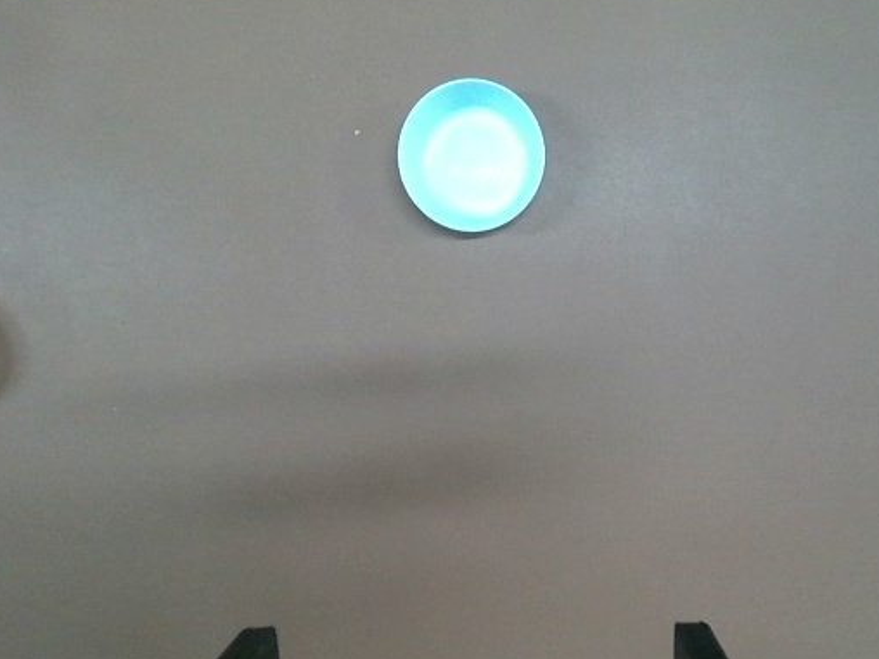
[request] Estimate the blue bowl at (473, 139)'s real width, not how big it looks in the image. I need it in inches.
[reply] 4.8 in.
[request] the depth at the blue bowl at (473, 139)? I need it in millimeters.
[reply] 578 mm.
